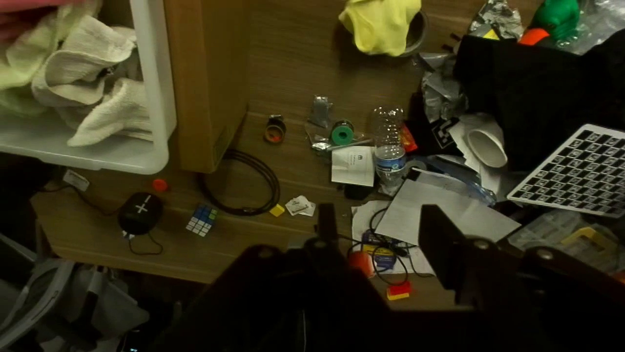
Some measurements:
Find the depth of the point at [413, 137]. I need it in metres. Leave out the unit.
0.781
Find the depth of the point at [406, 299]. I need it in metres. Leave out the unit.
1.149
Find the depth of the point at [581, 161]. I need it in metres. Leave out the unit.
0.636
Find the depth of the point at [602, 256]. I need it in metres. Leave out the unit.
0.817
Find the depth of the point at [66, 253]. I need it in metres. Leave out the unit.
1.205
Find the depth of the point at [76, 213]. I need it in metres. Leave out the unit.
1.079
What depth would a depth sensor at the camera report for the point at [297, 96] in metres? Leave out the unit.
0.771
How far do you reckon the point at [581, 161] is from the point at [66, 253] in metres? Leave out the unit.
1.455
